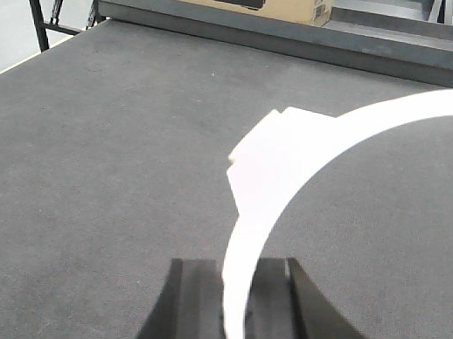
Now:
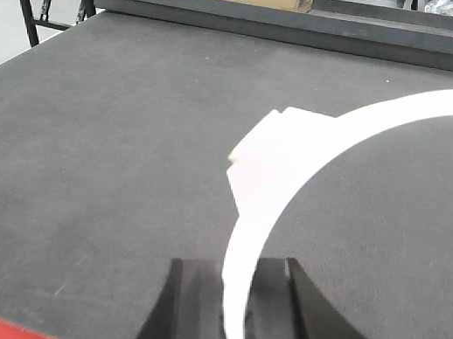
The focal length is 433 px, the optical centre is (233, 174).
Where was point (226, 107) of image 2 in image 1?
[229, 133]
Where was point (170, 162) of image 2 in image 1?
[162, 198]
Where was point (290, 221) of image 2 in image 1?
hidden
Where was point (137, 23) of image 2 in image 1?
[142, 33]
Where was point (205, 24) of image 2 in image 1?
[213, 36]
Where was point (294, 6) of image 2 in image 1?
[310, 19]
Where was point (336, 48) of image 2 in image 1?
[354, 65]
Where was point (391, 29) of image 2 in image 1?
[416, 46]
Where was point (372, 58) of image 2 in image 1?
[395, 77]
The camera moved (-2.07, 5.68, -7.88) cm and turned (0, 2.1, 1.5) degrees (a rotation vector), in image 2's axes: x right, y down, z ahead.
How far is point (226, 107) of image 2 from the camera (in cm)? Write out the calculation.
Match in image 1: (229, 133)
Lens distortion: small
Corrected for the turn = (229, 133) rotated by (0, -2.1, -1.5) degrees = (212, 133)
Shift in y = 133 - 107 = 26 px
Pixels from centre = 133 - 174 = -41 px
Depth = (focal length · move down - pixels from centre · move ahead) / shift = (433 · 5.68 - (-41) · (-7.88)) / 26 = (2459.44 - 323.08) / 26 = 2136.36 / 26 = 82.2 cm
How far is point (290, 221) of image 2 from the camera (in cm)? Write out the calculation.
Match in image 1: hidden, so can't triangulate
Depth by eye ≈ 58.9 cm
